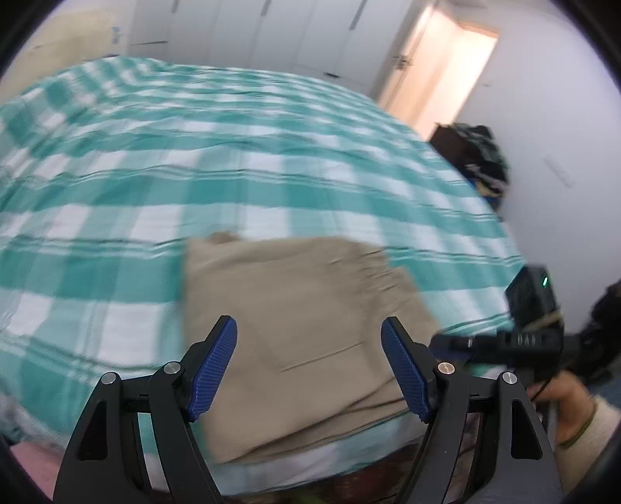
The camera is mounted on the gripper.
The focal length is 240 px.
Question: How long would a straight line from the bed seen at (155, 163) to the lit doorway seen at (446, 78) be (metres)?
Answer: 3.457 metres

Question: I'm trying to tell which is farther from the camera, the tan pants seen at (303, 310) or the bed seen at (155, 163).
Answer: The bed

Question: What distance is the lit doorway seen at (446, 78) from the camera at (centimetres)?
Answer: 207.0 centimetres

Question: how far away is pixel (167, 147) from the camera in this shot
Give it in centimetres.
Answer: 41.1 centimetres

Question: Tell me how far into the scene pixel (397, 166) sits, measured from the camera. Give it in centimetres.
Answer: 67.2 centimetres

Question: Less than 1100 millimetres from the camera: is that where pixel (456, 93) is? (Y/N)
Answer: N

